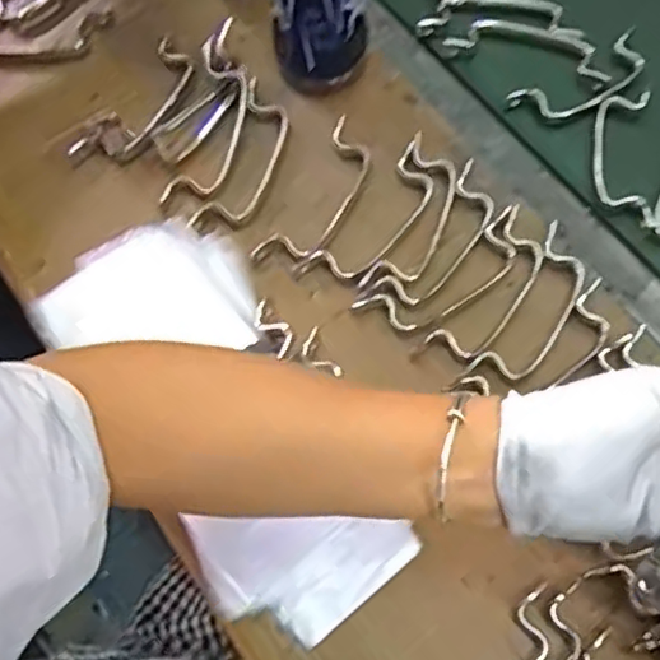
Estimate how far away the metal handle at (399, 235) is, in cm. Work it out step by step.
Edge pixels: (420, 136), (298, 272)
Actual span ≈ 12.7 cm
Span in the image = √((420 − 298)² + (272 − 136)²) = 183 px
Focal length ≈ 750 px
Distance = focal length × actual span / span in the image = 750 × 12.7 / 183 = 52.0 cm
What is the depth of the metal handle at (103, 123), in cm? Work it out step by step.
Edge pixels: (170, 38), (68, 158)
Actual span ≈ 11.6 cm
Span in the image = √((170 − 68)² + (158 − 38)²) = 157 px
Distance = focal length × actual span / span in the image = 750 × 11.6 / 157 = 55.4 cm
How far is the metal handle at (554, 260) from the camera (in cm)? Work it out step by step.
Edge pixels: (554, 221), (468, 370)
Actual span ≈ 11.3 cm
Span in the image = √((554 − 468)² + (370 − 221)²) = 172 px
Distance = focal length × actual span / span in the image = 750 × 11.3 / 172 = 49.3 cm
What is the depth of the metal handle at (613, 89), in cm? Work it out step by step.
Edge pixels: (505, 99), (635, 29)
Actual span ≈ 11.2 cm
Span in the image = √((635 − 505)² + (99 − 29)²) = 148 px
Distance = focal length × actual span / span in the image = 750 × 11.2 / 148 = 56.8 cm
